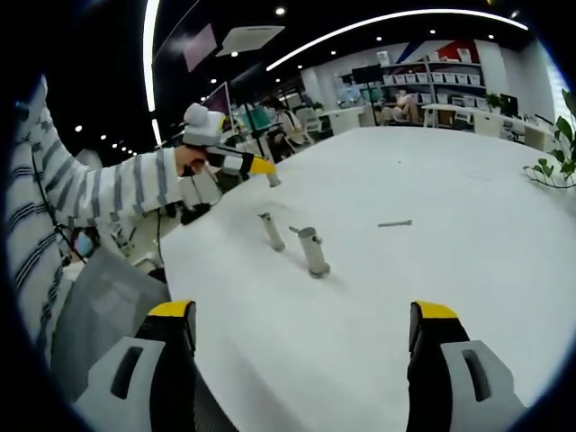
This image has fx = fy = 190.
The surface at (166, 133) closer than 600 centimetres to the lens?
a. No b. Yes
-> b
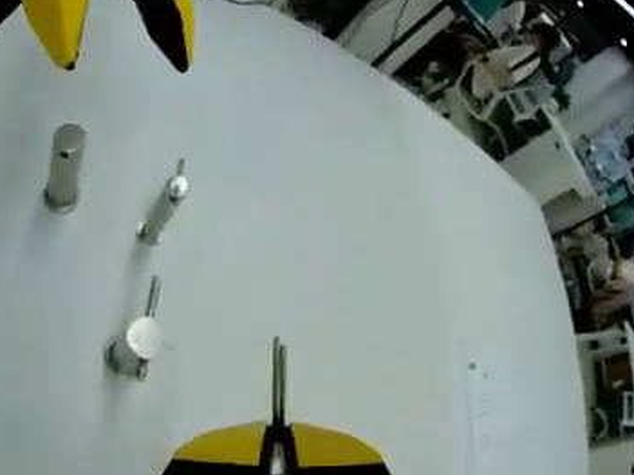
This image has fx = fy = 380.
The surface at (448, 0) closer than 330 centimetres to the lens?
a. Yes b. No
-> a
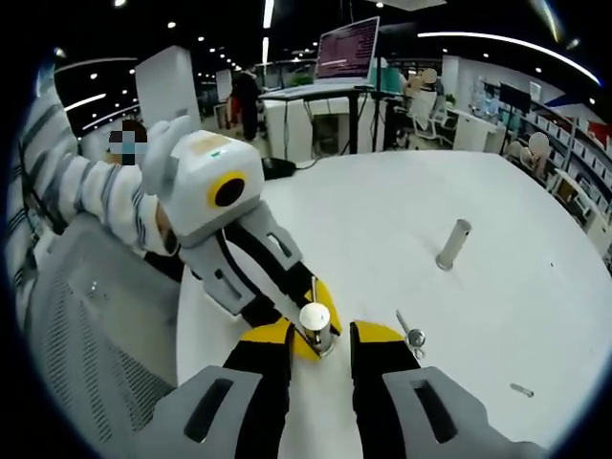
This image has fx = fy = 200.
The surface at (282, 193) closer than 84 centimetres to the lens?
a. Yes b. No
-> a
